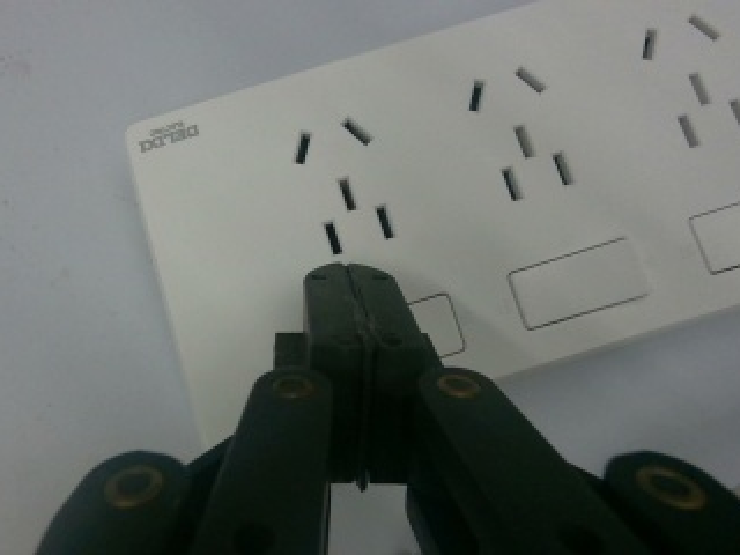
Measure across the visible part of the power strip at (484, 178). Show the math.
Actual size ~ 8.5 cm
Opposite edges: (444, 30), (535, 367)
Size in the image = sqrt((535 - 444)**2 + (367 - 30)**2) = 349 px
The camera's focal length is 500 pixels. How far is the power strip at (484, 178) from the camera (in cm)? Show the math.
Distance from the camera = focal length * actual size / size in the image = 500 * 8.5 / 349 = 12.2 cm
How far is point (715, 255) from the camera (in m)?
0.115
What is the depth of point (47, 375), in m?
0.142
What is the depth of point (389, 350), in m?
0.074
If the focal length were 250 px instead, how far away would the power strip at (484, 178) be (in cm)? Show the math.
Distance from the camera = focal length * actual size / size in the image = 250 * 8.5 / 349 = 6.1 cm
